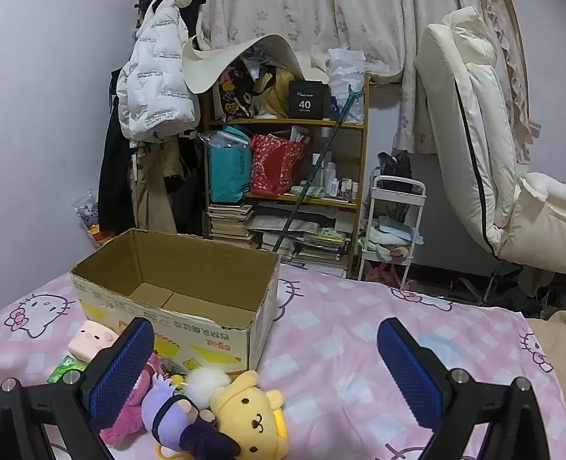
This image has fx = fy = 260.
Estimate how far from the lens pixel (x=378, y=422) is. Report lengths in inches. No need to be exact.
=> about 9 inches
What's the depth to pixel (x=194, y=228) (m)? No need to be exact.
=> about 1.29 meters
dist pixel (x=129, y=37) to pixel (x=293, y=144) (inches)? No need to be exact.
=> about 48 inches
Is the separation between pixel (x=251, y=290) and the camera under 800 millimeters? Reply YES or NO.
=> YES
